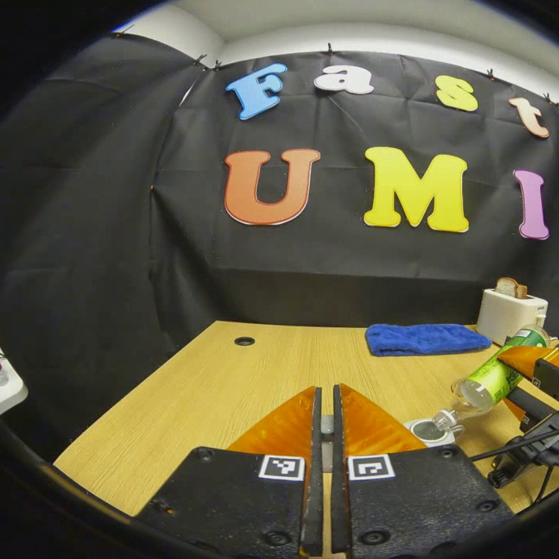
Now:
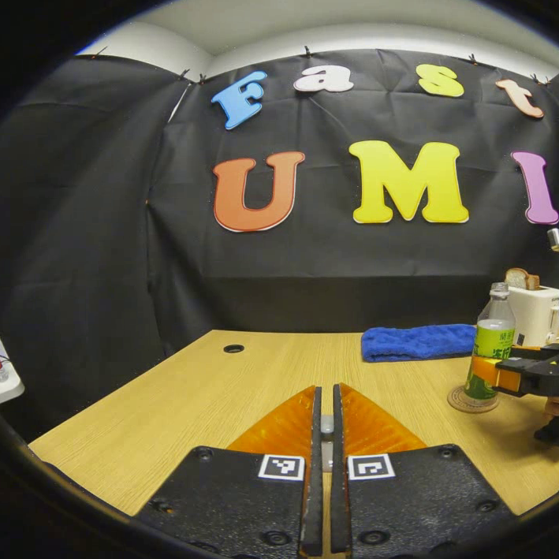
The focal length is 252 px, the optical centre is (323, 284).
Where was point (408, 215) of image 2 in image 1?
[414, 221]
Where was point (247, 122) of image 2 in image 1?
[263, 114]
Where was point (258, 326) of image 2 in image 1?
[262, 318]
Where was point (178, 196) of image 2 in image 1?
[187, 184]
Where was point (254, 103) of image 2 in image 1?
[271, 96]
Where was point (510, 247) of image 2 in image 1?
[503, 257]
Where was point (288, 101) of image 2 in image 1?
[307, 97]
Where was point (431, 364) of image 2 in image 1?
[433, 360]
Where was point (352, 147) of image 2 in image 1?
[368, 152]
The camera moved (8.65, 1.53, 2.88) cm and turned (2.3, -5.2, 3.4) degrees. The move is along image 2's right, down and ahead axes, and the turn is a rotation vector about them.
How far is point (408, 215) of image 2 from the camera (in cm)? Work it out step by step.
In image 1: (414, 221)
Lens distortion: too large to triangulate
Estimated depth ≈ 64.4 cm
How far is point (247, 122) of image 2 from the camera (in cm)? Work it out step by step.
In image 1: (263, 114)
Lens distortion: too large to triangulate
Estimated depth ≈ 71.6 cm
